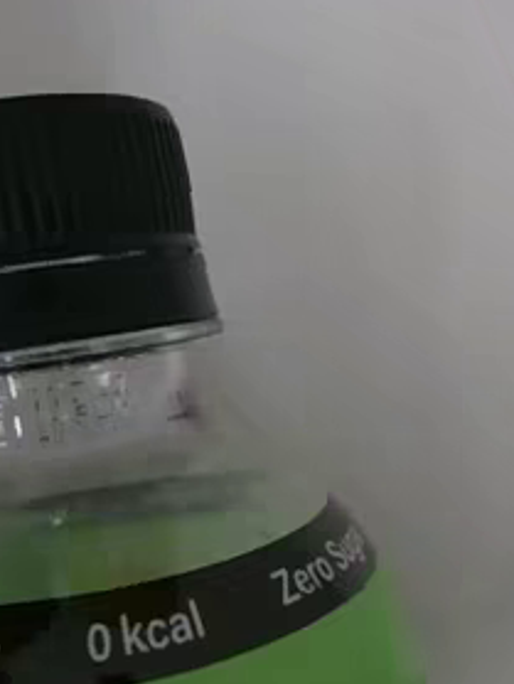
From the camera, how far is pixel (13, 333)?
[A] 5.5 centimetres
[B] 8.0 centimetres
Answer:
B
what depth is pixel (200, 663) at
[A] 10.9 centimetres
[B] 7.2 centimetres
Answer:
B
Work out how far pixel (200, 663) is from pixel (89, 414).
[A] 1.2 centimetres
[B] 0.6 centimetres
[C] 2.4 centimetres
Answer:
C
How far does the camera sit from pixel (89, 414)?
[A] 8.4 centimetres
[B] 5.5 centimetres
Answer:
A
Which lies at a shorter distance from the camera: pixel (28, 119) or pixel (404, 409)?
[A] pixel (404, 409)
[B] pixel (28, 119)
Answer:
B
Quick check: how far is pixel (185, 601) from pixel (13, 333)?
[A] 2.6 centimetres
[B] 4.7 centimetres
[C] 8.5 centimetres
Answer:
A
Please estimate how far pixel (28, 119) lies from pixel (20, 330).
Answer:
1.8 centimetres
